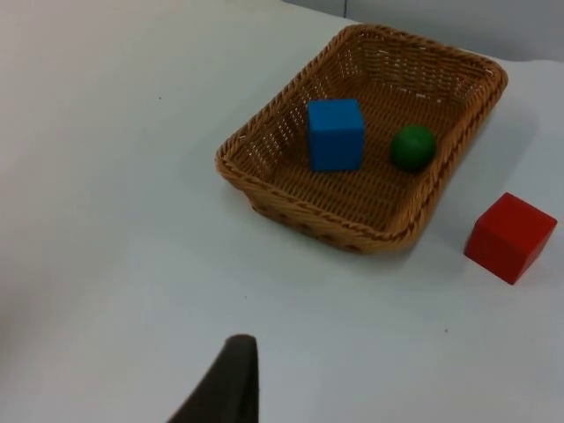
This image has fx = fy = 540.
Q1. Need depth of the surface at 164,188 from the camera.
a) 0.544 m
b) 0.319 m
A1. a

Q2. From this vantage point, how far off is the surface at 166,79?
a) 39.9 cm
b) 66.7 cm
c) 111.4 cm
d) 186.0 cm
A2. b

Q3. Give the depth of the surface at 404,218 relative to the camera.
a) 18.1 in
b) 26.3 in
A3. a

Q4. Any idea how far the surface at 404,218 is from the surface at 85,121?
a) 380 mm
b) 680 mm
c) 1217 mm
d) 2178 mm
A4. a

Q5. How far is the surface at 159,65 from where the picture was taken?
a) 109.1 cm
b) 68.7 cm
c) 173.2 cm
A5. b

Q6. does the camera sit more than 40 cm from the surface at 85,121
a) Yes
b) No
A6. a

